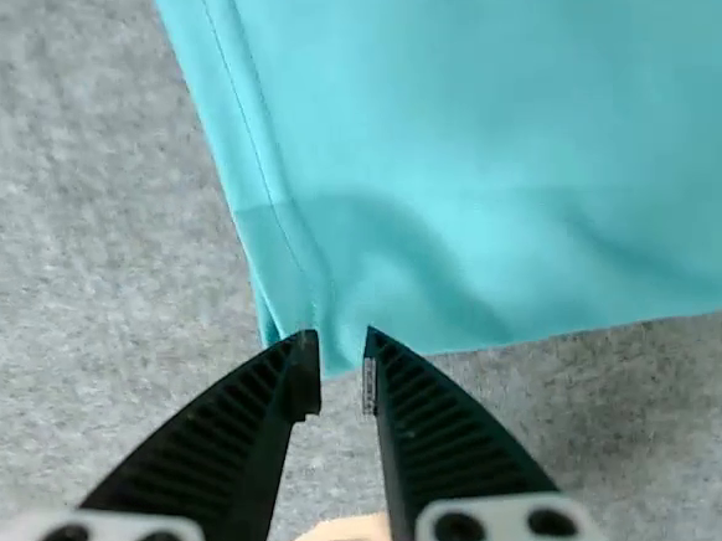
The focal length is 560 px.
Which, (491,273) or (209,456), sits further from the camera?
(491,273)

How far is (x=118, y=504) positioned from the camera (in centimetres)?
8.0

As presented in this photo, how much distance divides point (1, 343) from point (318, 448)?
0.425ft

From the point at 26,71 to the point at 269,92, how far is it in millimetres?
72

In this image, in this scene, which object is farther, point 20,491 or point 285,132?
point 20,491

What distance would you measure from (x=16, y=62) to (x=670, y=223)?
0.212 meters

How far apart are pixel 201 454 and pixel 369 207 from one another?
0.339 ft

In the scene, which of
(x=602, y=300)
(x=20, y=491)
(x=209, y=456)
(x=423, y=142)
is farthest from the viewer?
(x=20, y=491)

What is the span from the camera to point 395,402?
4.19 inches

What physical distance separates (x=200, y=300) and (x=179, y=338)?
0.062 ft

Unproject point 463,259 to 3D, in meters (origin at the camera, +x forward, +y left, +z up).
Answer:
(0.186, -0.033, 0.003)

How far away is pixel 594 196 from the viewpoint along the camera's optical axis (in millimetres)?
181

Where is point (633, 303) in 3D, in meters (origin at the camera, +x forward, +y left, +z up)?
(0.202, -0.095, -0.011)

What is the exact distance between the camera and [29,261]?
19.3 cm

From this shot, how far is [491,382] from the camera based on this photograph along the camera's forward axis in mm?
224

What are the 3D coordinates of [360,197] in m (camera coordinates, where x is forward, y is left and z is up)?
(0.176, 0.000, 0.023)

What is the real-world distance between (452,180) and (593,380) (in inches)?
4.21

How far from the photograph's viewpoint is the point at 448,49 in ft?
0.539

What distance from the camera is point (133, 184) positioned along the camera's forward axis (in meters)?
0.181

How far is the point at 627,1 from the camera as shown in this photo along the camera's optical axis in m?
0.160

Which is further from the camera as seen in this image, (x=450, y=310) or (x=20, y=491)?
(x=20, y=491)

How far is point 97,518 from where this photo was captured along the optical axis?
0.073m

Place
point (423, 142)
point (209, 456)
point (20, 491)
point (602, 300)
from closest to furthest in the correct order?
point (209, 456)
point (423, 142)
point (602, 300)
point (20, 491)
